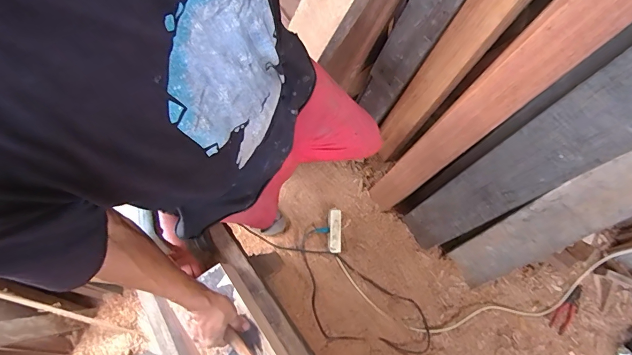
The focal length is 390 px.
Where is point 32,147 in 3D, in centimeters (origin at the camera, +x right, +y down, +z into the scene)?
(-15.6, -1.7, 21.3)

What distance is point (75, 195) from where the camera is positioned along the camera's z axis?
0.260 meters

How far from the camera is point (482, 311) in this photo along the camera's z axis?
1.356 m

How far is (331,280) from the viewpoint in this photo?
141.4cm

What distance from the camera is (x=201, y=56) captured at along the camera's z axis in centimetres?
31.6

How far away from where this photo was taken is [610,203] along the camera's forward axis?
3.107 ft

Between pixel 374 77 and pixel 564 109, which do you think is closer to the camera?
pixel 564 109

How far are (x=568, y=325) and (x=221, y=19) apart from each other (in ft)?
5.191

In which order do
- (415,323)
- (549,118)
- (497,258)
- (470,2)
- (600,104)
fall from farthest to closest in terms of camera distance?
(415,323), (497,258), (470,2), (549,118), (600,104)

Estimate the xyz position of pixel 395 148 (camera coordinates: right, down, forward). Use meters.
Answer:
(0.311, -0.113, 1.503)

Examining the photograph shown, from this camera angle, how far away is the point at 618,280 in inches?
54.93

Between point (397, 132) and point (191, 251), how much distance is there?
831mm

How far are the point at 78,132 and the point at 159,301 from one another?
38.53 inches

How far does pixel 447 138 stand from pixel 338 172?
1.669ft

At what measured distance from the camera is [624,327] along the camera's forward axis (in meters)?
1.369

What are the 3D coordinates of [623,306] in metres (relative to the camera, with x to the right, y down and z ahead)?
(1.110, 0.465, 1.396)

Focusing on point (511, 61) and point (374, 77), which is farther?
point (374, 77)

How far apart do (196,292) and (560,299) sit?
1.357 metres

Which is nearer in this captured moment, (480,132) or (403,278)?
(480,132)

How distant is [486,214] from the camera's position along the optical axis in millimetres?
1059

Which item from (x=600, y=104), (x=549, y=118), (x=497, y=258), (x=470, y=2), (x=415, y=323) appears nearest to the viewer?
(x=600, y=104)

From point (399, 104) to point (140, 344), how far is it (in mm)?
1062

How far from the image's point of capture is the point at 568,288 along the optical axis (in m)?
1.394
